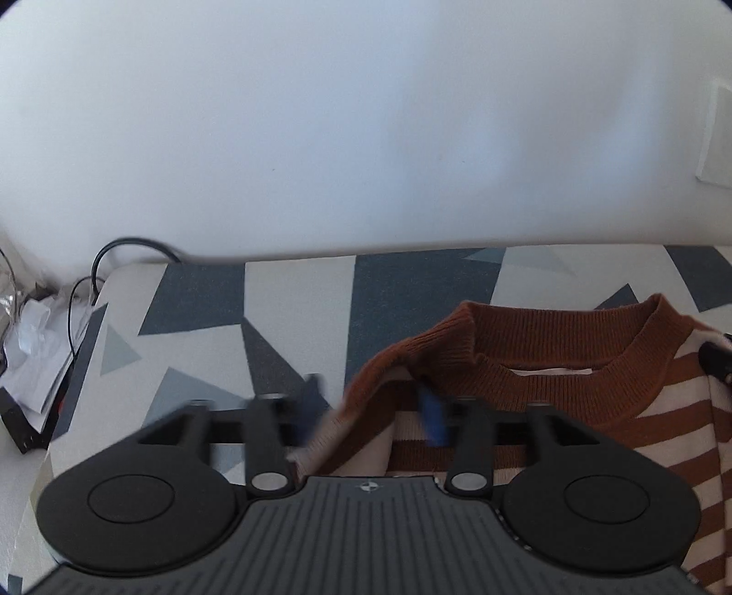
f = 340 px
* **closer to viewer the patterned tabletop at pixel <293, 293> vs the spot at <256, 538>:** the spot at <256, 538>
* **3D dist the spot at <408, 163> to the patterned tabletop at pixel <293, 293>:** 12.2 cm
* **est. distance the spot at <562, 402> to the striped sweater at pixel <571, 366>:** 2.4 cm
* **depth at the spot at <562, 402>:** 15.2 cm
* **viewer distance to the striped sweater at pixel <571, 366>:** 16.5 cm
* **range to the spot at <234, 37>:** 15.5 cm
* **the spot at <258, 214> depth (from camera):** 25.4 cm
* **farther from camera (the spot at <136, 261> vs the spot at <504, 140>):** the spot at <136, 261>
